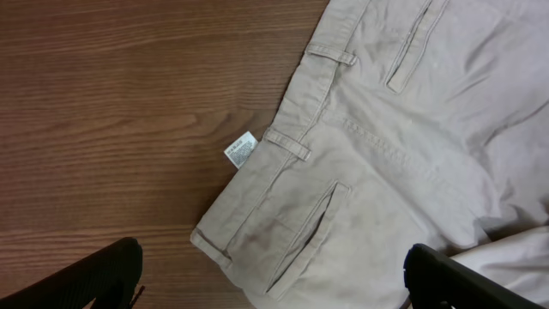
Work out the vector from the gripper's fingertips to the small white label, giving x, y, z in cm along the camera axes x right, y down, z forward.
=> -4.0, -3.9, 21.9
